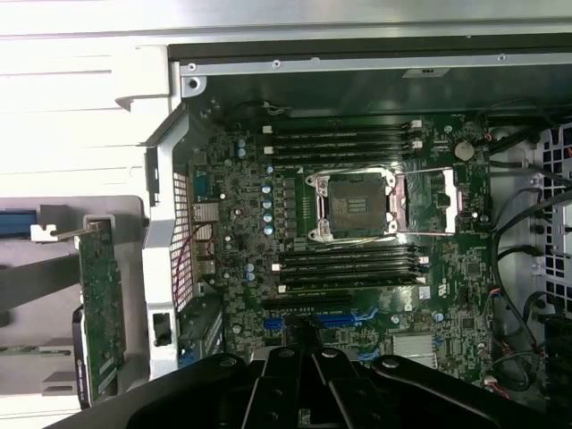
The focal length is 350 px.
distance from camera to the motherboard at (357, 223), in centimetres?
36.0 cm

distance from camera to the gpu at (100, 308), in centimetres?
31.3 cm

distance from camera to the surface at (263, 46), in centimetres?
20.5 cm

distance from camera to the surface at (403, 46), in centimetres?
20.7 cm

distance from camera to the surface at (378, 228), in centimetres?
36.0 cm

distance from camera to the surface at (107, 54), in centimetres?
36.6 cm

